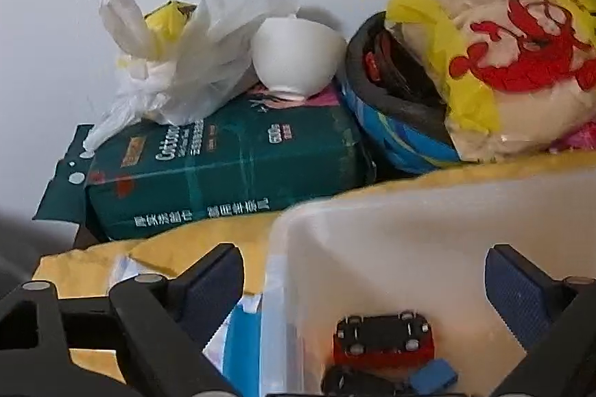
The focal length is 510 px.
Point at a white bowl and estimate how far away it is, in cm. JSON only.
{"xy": [296, 59], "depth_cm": 48.5}
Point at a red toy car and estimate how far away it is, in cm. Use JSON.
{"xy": [383, 339], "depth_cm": 33.6}
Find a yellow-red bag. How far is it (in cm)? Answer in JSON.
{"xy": [536, 56], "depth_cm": 39.2}
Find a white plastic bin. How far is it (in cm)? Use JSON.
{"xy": [474, 207], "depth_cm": 31.4}
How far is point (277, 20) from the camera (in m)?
0.475
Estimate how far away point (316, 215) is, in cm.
30.4
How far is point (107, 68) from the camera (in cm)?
56.5
